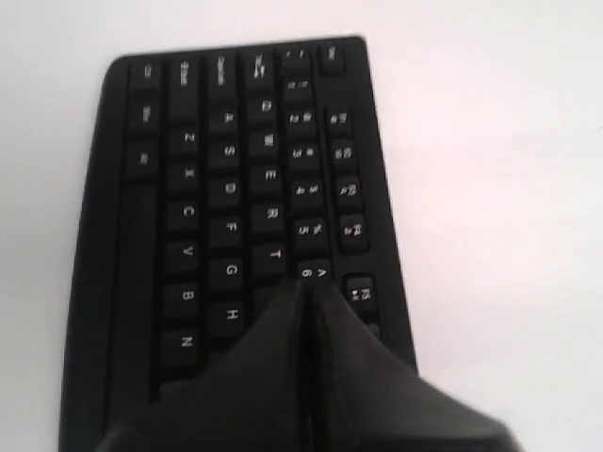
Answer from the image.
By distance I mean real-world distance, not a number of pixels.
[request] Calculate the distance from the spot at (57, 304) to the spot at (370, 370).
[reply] 18.5 cm
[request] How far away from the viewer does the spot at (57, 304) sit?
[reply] 21.3 cm
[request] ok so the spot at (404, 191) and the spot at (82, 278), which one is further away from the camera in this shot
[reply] the spot at (404, 191)
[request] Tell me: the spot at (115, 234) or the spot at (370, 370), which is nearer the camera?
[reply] the spot at (370, 370)
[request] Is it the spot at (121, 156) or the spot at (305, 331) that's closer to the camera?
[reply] the spot at (305, 331)
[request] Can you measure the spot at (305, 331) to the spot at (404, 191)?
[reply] 15.0 cm
